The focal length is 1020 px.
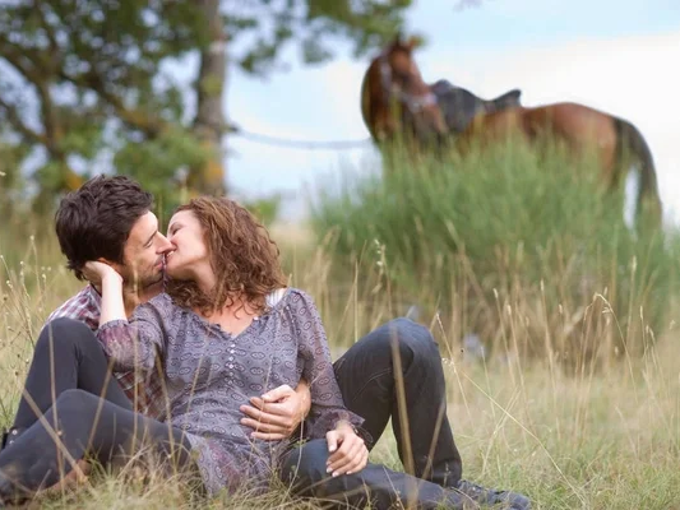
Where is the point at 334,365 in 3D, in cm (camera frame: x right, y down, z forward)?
(-1, 32, 295)

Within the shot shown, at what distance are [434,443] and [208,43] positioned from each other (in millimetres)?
7038

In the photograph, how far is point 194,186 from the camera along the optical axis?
8855mm

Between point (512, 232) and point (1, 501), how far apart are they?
4.47 meters

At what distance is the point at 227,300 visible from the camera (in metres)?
2.94

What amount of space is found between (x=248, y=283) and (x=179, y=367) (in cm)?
31

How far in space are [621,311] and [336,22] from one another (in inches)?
186

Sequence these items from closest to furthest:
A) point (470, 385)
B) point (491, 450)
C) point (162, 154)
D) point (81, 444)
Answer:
point (81, 444) → point (491, 450) → point (470, 385) → point (162, 154)

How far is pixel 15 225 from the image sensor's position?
8.56m

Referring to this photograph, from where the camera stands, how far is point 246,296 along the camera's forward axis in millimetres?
2943

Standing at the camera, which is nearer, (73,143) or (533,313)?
(533,313)

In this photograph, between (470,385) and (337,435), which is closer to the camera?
(337,435)

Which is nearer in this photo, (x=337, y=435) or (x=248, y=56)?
(x=337, y=435)

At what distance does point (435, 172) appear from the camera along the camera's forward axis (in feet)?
22.8

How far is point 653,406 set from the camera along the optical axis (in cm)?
455

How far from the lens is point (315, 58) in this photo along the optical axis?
9.91 meters

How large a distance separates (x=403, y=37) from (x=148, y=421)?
703cm

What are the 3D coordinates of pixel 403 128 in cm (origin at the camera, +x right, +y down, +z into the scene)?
(49, -98, 790)

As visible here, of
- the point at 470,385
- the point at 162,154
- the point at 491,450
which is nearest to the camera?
the point at 491,450

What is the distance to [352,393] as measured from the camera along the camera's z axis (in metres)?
2.91

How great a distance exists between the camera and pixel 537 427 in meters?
4.30

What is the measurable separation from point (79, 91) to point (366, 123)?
9.14 feet

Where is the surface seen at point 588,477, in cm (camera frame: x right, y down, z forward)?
(89, 80, 368)
